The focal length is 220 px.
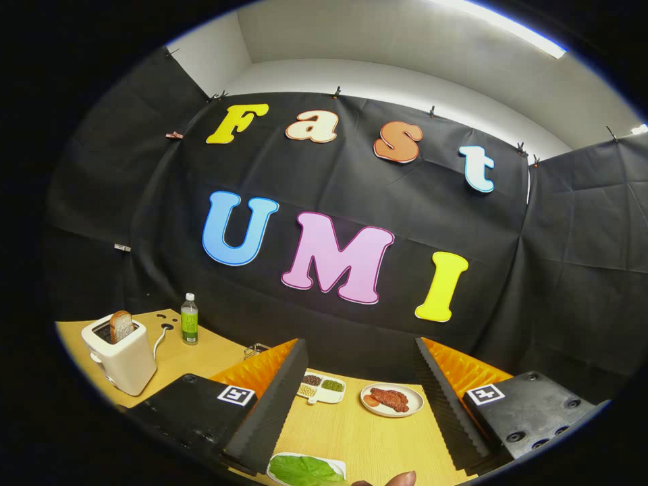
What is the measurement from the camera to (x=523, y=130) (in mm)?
816

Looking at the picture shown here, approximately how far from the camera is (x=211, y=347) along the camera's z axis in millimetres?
634

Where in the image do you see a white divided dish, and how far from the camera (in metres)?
(322, 389), 0.513 metres

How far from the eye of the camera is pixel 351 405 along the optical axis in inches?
17.94

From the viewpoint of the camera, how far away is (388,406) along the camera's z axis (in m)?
0.434

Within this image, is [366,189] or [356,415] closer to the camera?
[356,415]

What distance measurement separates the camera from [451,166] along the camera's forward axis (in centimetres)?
78.4

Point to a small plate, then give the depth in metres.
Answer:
(393, 400), 0.451 metres

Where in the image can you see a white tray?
(337, 464)

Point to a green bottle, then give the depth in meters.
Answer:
(188, 319), 0.608 meters

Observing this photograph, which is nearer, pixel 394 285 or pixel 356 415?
pixel 356 415

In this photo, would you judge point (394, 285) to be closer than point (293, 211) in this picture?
Yes

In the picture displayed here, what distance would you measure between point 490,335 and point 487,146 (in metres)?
1.048

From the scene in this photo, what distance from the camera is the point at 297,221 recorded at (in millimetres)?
811

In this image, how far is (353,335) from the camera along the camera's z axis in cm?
71.6

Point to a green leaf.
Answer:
(306, 469)

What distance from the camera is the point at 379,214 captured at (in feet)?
2.570

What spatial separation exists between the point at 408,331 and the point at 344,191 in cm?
64.2

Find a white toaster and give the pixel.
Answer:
(123, 360)

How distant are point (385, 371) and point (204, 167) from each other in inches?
51.12

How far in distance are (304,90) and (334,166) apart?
2.342 ft

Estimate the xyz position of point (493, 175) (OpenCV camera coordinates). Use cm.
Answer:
(75.9, -38.0, 75.5)

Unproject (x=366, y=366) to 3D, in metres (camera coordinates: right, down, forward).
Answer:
(0.137, 0.523, 0.689)
